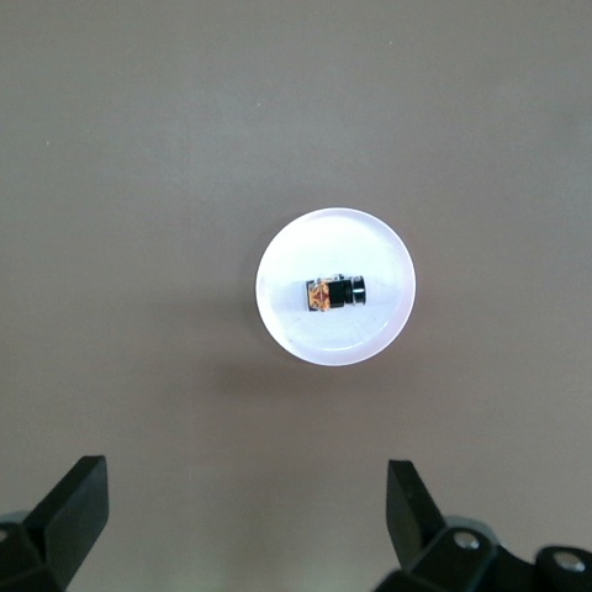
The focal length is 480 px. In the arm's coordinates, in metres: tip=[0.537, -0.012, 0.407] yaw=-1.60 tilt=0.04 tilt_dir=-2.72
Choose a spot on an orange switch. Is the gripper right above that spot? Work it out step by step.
Orange switch: pixel (334, 295)
Going straight down, the gripper lands at: (265, 298)
Error right in the image ≈ 0.080 m
Error up in the image ≈ 0.005 m
Image right, in the arm's axes = (cos(yaw), sin(yaw)) = (cos(-1.60), sin(-1.60)) = (-0.029, -1.000)
Image up, in the arm's axes = (-sin(yaw), cos(yaw)) = (1.000, -0.029)
Move = error right × image right + error up × image up = 0.080 × (-0.029, -1.000) + 0.005 × (1.000, -0.029) = (0.003, -0.080) m
New position = tip + move = (0.537, -0.012) + (0.003, -0.080) = (0.540, -0.092) m
Distance to move = √(0.003² + (-0.080)²) = 0.080 m
Lined up (within 0.02 m)? 0.080 ≥ 0.02, so no
